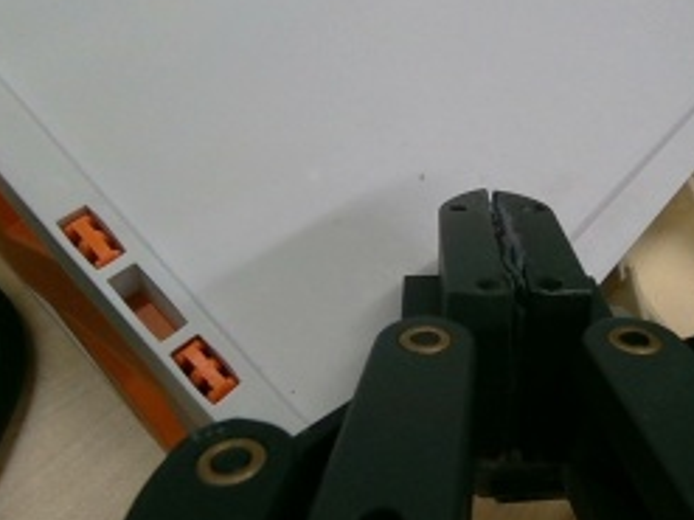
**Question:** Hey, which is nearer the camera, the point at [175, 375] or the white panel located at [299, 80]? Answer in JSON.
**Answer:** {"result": "point at [175, 375]"}

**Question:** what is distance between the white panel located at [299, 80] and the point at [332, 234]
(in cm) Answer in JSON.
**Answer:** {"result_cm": 3.4}

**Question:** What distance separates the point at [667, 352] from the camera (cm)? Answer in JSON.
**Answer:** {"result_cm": 6.5}

